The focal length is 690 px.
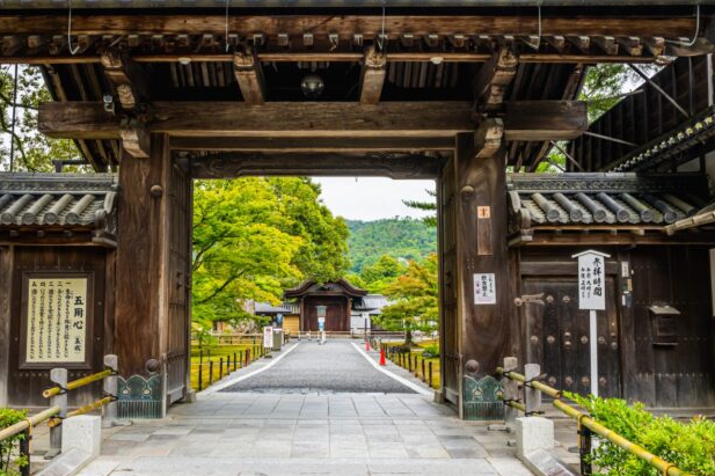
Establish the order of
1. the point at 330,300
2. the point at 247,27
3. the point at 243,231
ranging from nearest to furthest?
the point at 247,27
the point at 243,231
the point at 330,300

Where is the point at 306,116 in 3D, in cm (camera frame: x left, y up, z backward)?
(65, 153, -866)

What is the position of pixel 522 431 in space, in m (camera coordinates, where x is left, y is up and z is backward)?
(-1.61, -1.90, -6.97)

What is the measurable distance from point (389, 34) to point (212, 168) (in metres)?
5.27

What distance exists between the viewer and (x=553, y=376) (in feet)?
31.8

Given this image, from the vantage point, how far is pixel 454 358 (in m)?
10.3

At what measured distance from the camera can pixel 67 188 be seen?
9.58 m

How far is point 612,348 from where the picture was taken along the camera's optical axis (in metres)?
9.73

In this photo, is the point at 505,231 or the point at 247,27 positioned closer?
the point at 247,27

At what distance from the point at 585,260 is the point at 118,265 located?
568 centimetres

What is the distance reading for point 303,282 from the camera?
52237 mm

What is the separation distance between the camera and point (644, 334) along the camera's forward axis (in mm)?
9769

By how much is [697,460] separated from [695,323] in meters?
5.96

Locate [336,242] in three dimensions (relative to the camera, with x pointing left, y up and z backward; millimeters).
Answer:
(1705, -357, -55231)

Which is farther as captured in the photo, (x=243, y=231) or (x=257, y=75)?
(x=243, y=231)

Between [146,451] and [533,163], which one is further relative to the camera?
[533,163]

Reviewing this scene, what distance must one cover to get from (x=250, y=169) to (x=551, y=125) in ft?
16.6

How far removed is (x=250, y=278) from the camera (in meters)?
20.7

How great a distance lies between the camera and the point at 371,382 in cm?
1720

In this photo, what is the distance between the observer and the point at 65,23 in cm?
664

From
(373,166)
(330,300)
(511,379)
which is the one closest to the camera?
(511,379)

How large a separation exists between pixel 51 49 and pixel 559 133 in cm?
600

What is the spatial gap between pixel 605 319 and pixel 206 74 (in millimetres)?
6333
